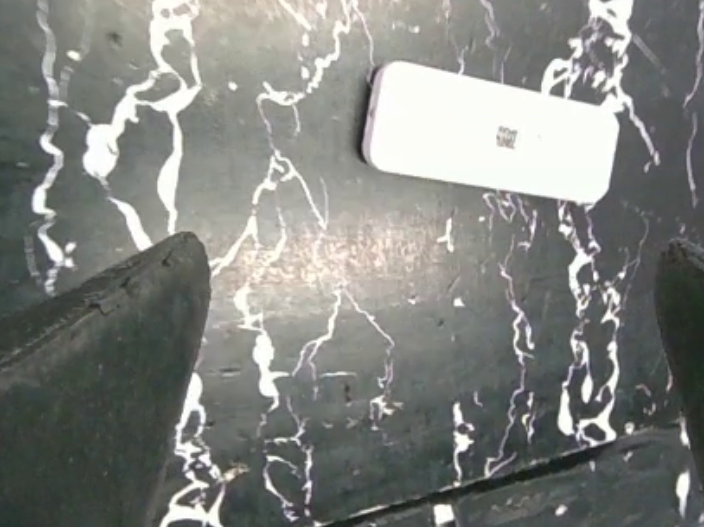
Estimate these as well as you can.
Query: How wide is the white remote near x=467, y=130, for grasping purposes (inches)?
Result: around 1.9in
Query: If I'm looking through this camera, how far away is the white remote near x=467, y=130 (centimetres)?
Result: around 34.4cm
